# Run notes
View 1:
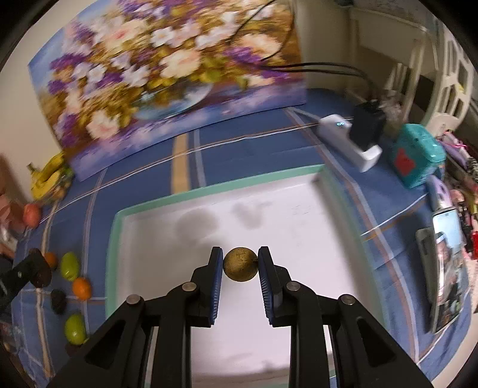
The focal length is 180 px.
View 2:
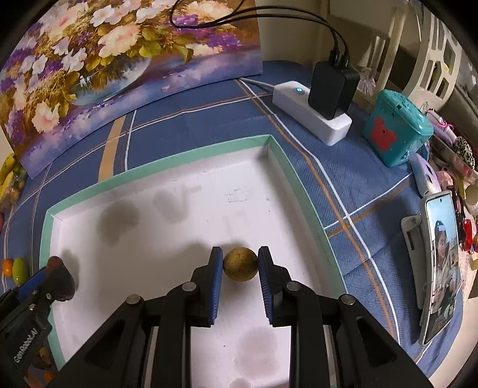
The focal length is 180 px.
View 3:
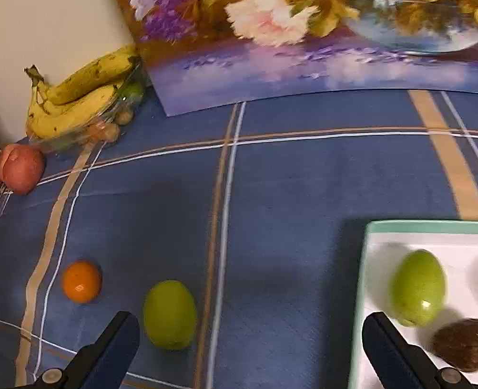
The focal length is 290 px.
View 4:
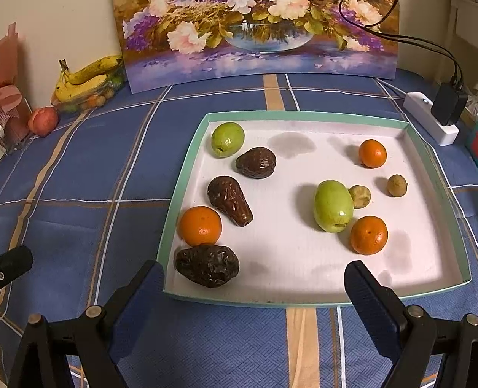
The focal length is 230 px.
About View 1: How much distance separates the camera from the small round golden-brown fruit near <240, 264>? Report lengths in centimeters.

12.3

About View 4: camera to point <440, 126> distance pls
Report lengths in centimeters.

25.7

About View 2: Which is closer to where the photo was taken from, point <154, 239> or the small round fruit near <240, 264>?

small round fruit near <240, 264>

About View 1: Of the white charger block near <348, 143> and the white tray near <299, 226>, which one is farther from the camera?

white charger block

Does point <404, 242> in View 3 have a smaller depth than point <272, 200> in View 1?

Yes

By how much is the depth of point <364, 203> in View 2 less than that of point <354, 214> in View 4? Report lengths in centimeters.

5.7

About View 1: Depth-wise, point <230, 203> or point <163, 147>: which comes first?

point <230, 203>

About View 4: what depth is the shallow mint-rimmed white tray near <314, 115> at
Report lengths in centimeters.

28.1

